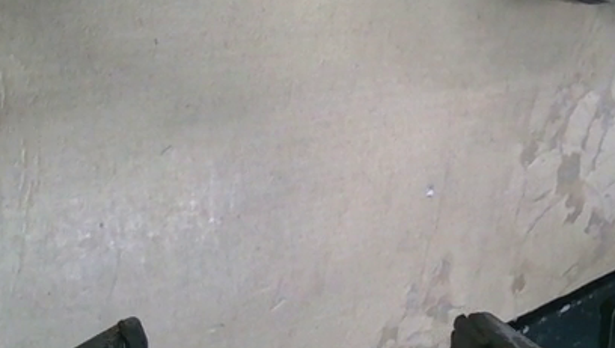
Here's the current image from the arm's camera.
[request] the spot at (412, 76) or the spot at (110, 149) nearer to camera
(A) the spot at (412, 76)
(B) the spot at (110, 149)
[reply] (B)
[request] Work out how much farther the spot at (579, 193) lies from the camera than the spot at (315, 21) does.
(A) 7.4 centimeters
(B) 2.0 centimeters
(C) 3.9 centimeters
(D) 14.1 centimeters
[reply] (D)
[request] Is the spot at (314, 163) further away from the camera than the spot at (569, 110)?
(A) Yes
(B) No
[reply] (B)
[request] What distance separates the spot at (365, 268) from the camera?
(A) 30.5 centimeters
(B) 14.6 centimeters
[reply] (A)
